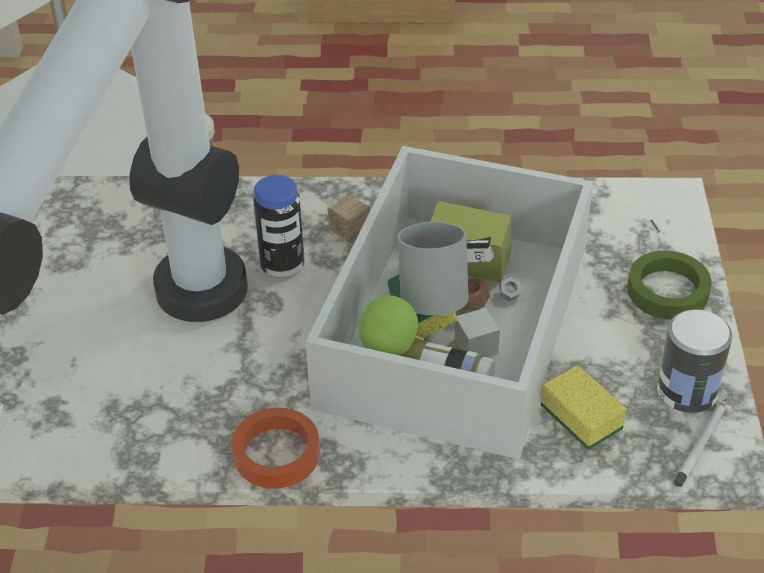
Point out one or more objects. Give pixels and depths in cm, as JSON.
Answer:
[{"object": "block", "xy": [348, 217], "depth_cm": 181.0}, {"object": "nut", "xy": [477, 294], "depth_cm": 169.9}]

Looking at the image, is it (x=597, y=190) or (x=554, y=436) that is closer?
(x=554, y=436)

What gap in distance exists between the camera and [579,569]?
2308mm

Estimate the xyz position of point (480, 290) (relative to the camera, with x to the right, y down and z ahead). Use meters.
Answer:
(0.126, 0.005, 1.704)

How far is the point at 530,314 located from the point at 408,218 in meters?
0.247

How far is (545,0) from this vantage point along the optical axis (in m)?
3.609

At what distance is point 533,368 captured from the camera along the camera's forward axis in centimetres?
150.1

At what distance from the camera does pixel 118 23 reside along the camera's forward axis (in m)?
1.343

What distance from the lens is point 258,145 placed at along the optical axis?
3173 mm

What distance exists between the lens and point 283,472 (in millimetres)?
1521

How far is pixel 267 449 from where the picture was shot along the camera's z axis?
157.6 cm

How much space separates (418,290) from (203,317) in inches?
12.03

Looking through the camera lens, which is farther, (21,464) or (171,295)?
(171,295)

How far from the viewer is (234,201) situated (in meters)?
1.900

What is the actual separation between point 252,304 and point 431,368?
0.343 metres

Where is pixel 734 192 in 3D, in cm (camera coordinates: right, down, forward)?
(80.0, -21.3, 302.3)

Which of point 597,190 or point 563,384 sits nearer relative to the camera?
point 563,384

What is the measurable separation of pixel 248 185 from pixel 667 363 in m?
0.678
